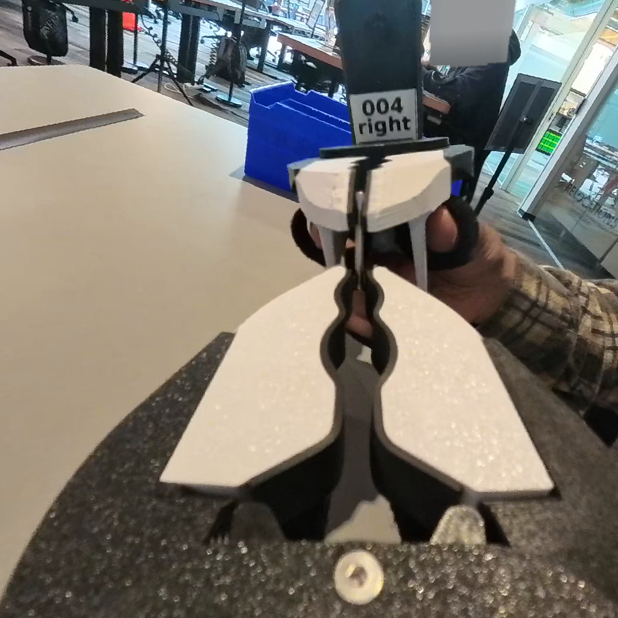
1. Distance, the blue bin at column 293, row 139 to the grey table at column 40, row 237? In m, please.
0.297 m
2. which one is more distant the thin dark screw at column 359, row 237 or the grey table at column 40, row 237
the grey table
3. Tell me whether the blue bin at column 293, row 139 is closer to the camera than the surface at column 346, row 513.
no
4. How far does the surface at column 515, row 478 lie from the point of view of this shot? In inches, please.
2.4 in
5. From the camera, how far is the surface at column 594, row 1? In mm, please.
4137 mm
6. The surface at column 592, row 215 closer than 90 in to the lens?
no
